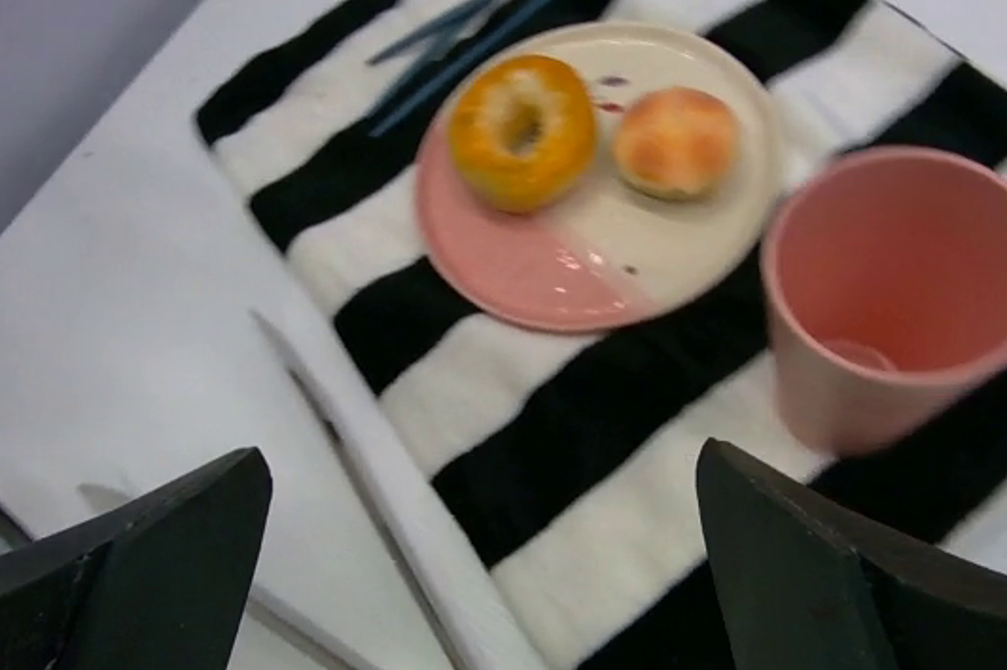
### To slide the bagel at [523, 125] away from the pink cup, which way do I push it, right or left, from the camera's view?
left

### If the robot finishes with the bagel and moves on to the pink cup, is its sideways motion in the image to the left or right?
right

